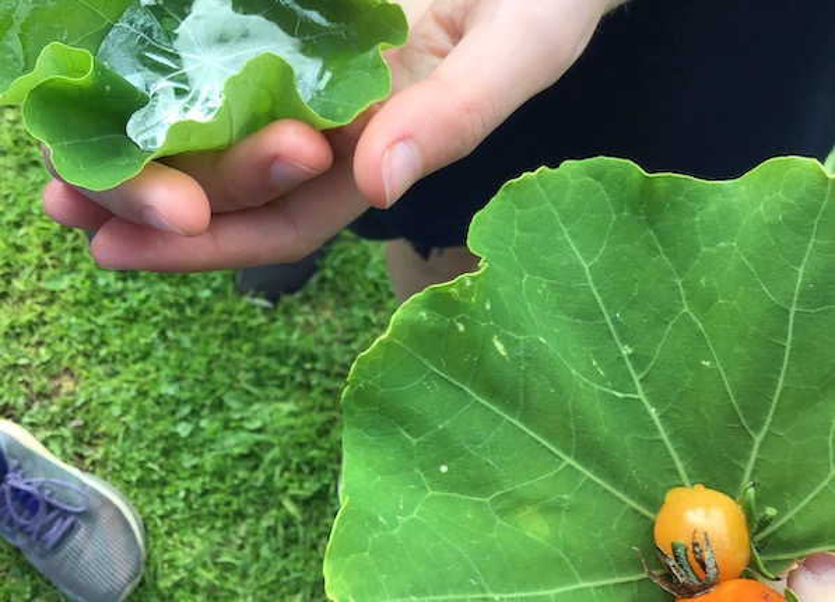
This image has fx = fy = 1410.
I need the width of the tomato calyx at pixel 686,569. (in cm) 1.7
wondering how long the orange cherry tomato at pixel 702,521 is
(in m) 0.025
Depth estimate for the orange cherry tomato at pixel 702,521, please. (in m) 0.333
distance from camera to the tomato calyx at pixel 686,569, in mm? 329
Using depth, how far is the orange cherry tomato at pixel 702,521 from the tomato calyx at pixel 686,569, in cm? 1.2
